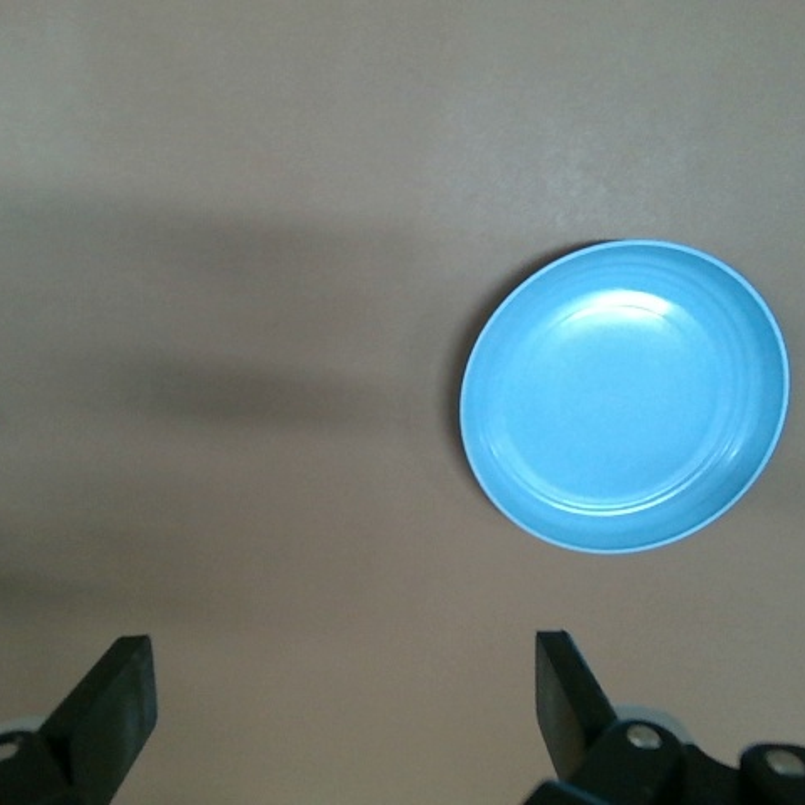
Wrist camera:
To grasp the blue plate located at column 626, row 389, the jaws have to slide right.
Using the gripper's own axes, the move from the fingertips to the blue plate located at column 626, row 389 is 6.4 inches right, 1.6 inches up and 9.8 inches forward.
